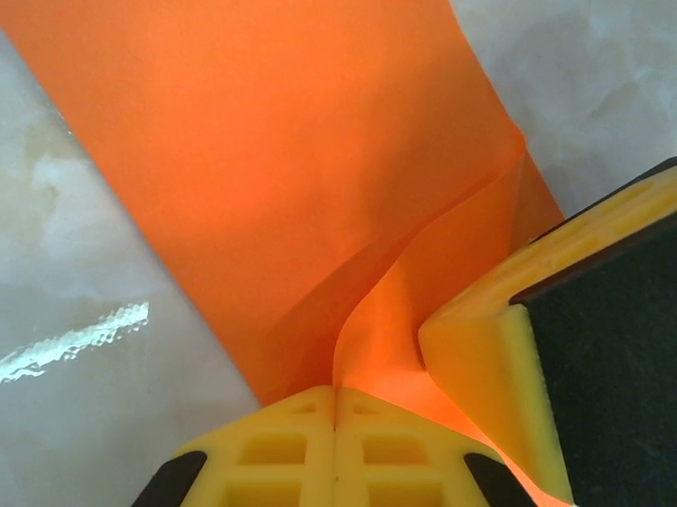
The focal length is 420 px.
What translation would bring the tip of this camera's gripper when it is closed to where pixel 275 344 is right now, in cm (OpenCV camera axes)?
(-1.3, -1.5, -0.1)

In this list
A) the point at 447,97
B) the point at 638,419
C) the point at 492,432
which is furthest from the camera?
the point at 447,97

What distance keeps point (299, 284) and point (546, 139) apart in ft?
0.267

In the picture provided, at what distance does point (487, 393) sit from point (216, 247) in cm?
6.2

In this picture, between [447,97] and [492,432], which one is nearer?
[492,432]

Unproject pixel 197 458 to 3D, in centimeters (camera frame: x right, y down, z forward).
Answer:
(-2.0, 3.1, 6.2)

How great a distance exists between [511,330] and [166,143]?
0.076 metres

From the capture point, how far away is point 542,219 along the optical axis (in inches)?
4.47

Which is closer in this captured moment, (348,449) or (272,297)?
(348,449)

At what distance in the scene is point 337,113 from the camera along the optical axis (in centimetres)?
9.8

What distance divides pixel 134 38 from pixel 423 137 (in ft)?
0.226

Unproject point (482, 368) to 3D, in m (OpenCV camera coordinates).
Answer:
(0.027, 0.020, 0.075)

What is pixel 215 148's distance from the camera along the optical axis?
0.090 m

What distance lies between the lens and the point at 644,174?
0.093 metres

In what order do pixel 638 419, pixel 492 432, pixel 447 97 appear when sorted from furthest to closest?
pixel 447 97, pixel 492 432, pixel 638 419

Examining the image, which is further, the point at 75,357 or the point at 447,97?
the point at 447,97

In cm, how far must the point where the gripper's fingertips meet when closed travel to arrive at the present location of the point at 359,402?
1.3

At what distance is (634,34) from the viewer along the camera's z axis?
127mm

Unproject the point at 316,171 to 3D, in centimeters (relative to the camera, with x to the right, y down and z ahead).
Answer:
(-0.3, -2.0, 9.7)

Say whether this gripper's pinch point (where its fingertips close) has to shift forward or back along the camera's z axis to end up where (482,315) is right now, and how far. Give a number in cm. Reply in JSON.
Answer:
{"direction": "back", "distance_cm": 2.2}

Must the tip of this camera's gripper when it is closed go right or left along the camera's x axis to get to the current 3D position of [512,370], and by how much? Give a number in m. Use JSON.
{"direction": "right", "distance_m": 0.028}

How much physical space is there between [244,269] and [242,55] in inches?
1.89

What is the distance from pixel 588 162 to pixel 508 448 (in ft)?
0.291

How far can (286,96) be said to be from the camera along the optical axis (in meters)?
0.095

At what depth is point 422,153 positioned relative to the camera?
0.104 metres

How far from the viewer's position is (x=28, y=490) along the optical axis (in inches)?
3.14

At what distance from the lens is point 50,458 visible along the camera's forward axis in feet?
0.266
